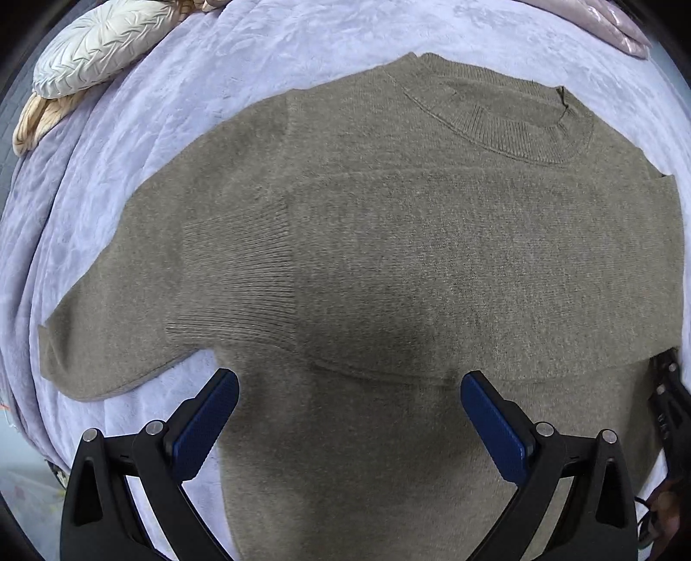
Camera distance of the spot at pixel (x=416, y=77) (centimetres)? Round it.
About 13 cm.
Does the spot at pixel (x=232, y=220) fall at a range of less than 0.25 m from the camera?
yes
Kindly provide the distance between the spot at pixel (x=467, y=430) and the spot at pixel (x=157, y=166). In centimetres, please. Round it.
Best guess: 28 cm.
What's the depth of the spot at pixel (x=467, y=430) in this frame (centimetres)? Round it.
12 cm, roughly.
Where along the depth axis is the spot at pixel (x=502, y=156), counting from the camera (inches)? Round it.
5 in or so.
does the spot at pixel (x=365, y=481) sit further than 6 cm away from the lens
yes
